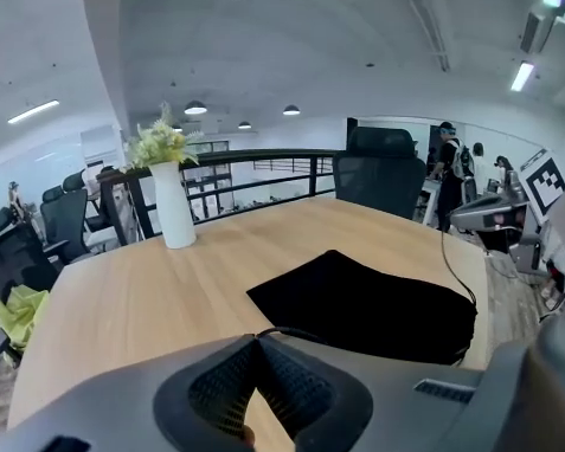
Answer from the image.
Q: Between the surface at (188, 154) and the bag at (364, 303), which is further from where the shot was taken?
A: The farther one is the surface at (188, 154).
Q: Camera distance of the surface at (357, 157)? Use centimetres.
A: Roughly 96 cm.
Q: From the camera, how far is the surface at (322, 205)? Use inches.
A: Depth: 33 in.
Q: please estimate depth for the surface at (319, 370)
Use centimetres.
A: Somewhere near 6 cm.
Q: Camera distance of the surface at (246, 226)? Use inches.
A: Somewhere near 23 in.
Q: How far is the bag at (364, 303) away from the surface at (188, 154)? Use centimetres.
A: ~55 cm
